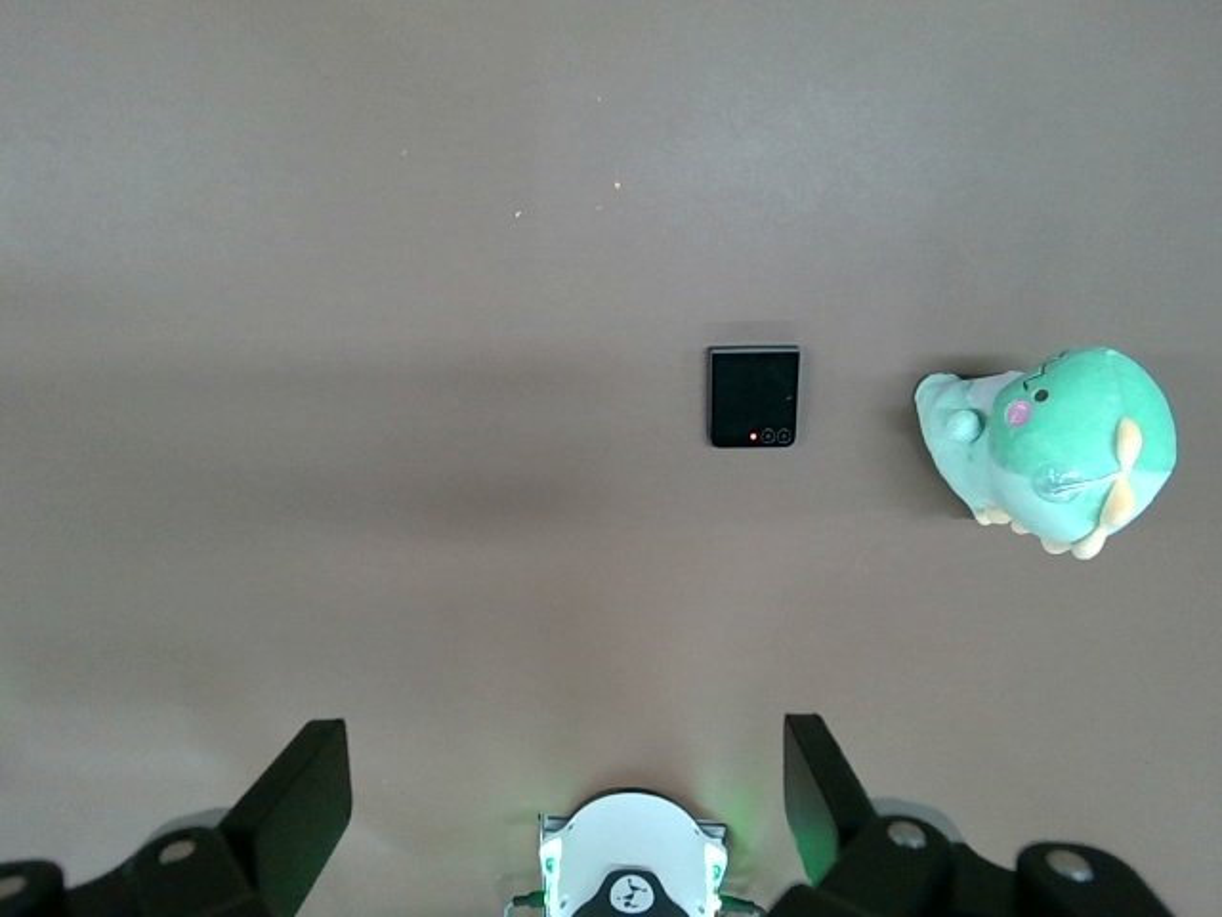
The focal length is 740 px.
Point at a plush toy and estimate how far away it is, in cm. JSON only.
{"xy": [1058, 449], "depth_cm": 44.7}
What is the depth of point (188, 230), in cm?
59.1
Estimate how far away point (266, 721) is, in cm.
72.2
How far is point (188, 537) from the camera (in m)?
0.668
